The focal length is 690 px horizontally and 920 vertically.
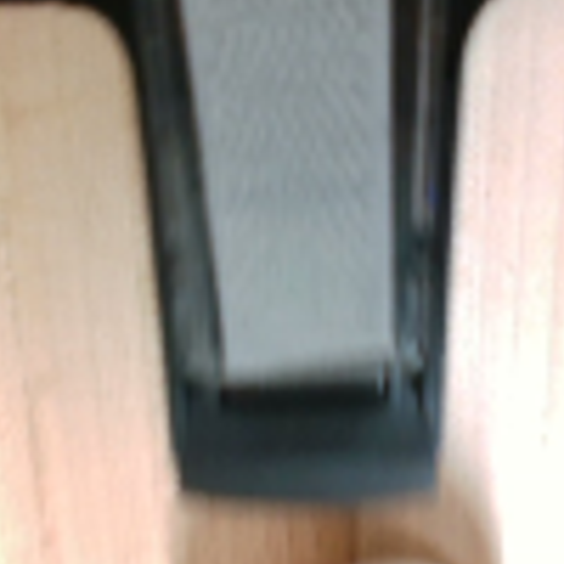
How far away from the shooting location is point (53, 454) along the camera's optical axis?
0.22 meters

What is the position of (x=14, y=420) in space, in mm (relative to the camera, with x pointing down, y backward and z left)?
(32, -218, 84)

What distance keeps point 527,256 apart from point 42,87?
14.1 centimetres

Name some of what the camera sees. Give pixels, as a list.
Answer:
- handle (290, 217)

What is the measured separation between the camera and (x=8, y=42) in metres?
0.19

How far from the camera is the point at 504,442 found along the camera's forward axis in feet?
0.71

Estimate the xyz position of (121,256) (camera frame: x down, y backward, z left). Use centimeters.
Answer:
(-0.6, -20.4, 4.7)

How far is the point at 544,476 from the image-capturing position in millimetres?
218

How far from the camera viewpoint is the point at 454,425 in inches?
8.46

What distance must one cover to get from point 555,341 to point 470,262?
0.105ft

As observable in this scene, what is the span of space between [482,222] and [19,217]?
0.13 meters

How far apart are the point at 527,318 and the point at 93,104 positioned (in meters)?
0.13

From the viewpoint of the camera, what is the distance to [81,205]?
20.0 centimetres

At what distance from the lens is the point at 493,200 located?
7.82 inches

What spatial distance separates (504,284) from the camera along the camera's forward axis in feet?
0.67
